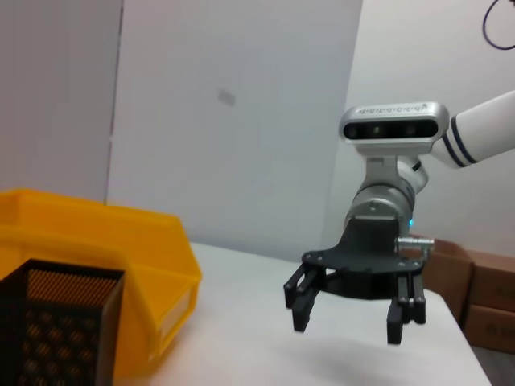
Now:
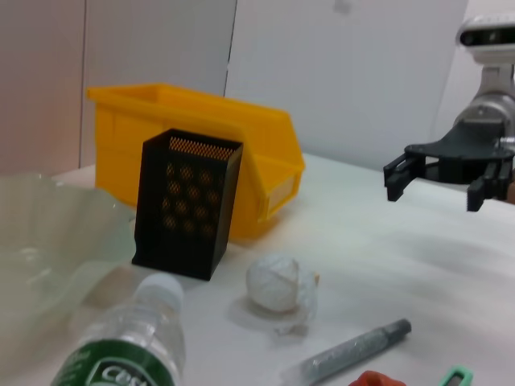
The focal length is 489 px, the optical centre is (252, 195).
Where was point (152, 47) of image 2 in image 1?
[16, 144]
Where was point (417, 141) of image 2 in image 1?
[313, 224]
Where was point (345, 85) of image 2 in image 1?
[237, 171]
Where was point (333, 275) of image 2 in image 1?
out of view
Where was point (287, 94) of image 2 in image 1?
[178, 182]
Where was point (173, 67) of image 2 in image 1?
[43, 163]
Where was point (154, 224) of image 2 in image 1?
out of view
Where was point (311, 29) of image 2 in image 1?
[198, 116]
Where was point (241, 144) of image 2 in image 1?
[122, 273]
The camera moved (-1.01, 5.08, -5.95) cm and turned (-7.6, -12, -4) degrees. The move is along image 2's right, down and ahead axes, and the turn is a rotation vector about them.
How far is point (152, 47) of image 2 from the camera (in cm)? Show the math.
In image 1: (16, 144)
Lens distortion: small
Corrected for the turn = (16, 144) rotated by (7.6, 12, 4) degrees = (134, 71)
Disparity in y = 71 - 47 = 24 px
Pixels from centre = 71 - 195 = -124 px
Depth = (focal length · move down - pixels from centre · move ahead) / disparity = (489 · 5.08 - (-124) · (-5.95)) / 24 = (2484.12 - 737.8) / 24 = 1746.32 / 24 = 72.8 cm
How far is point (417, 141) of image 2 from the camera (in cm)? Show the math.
In image 1: (313, 224)
Lens distortion: small
Corrected for the turn = (313, 224) rotated by (7.6, 12, 4) degrees = (422, 167)
Disparity in y = 167 - 141 = 26 px
Pixels from centre = 167 - 195 = -28 px
Depth = (focal length · move down - pixels from centre · move ahead) / disparity = (489 · 5.08 - (-28) · (-5.95)) / 26 = (2484.12 - 166.6) / 26 = 2317.52 / 26 = 89.1 cm
